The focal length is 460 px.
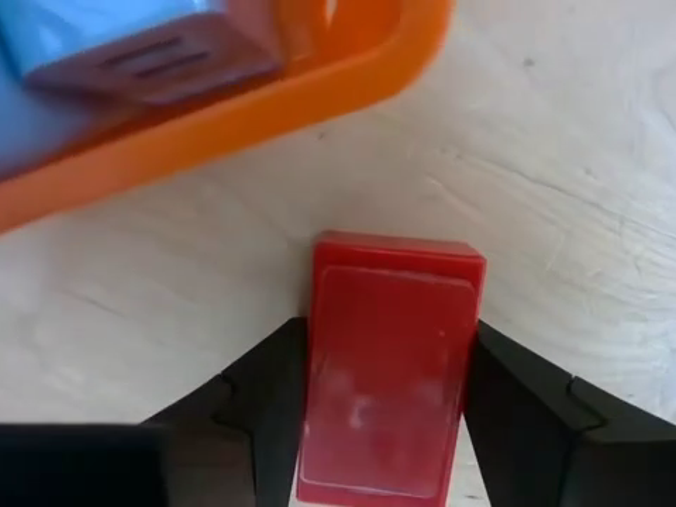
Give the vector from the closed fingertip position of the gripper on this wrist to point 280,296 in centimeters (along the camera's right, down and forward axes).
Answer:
(-2.2, -1.1, -1.4)

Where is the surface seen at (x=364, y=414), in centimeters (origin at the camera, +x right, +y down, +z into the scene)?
(0.5, 3.1, 8.8)

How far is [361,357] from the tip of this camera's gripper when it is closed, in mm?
23

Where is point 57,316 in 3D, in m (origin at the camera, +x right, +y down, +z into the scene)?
(-0.061, 0.014, 0.098)

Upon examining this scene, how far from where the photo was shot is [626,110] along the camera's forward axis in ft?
0.272

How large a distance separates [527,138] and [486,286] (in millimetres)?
30

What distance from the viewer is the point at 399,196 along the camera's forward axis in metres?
0.089

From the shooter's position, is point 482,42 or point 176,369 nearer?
point 482,42

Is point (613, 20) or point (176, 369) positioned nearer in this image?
point (613, 20)

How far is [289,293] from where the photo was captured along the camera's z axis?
0.311 ft

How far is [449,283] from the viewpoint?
0.083 metres

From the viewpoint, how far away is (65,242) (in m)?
0.094

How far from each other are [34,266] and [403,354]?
79mm

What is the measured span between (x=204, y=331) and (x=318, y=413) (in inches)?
1.20

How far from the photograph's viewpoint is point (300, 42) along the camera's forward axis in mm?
81

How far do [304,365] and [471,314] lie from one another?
3.3 centimetres

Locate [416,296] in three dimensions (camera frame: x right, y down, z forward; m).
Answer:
(0.014, 0.008, 0.084)

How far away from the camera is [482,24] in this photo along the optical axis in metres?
0.080

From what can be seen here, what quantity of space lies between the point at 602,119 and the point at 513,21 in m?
0.024

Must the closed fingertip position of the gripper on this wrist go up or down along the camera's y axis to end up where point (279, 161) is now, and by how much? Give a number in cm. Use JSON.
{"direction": "up", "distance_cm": 3.8}

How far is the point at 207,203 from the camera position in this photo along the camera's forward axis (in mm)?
90

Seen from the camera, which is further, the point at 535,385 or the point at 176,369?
the point at 176,369

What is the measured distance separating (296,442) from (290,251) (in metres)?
0.037

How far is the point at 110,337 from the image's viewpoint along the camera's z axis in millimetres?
99

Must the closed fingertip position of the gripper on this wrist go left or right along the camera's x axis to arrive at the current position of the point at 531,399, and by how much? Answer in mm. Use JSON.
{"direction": "right", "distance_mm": 20}
